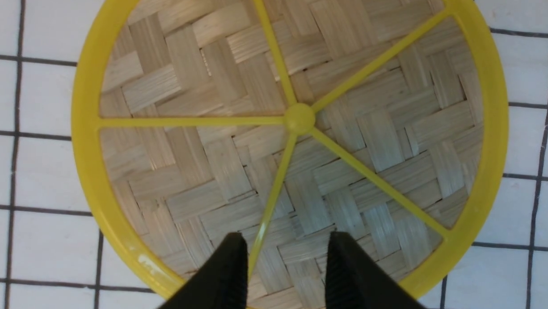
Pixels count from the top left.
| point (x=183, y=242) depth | 197 mm |
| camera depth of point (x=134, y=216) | 198 mm |
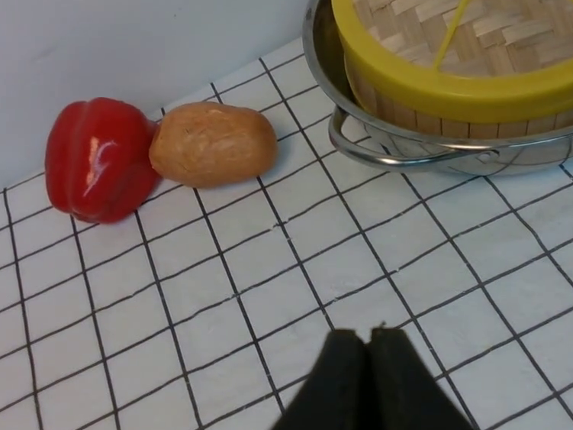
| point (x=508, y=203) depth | 447 mm |
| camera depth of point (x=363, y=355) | 103 mm |
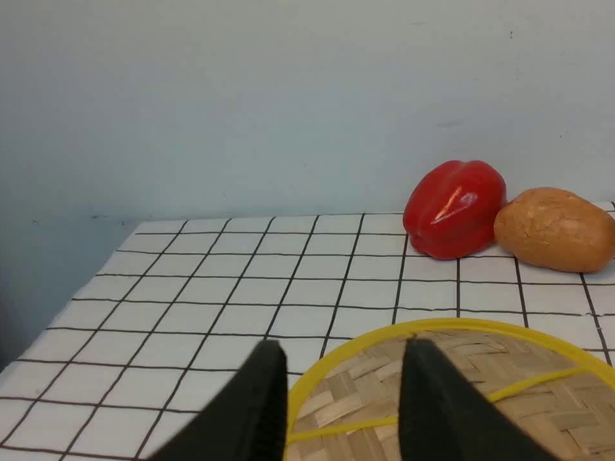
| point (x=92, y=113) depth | 585 mm |
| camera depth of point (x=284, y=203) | 603 mm |
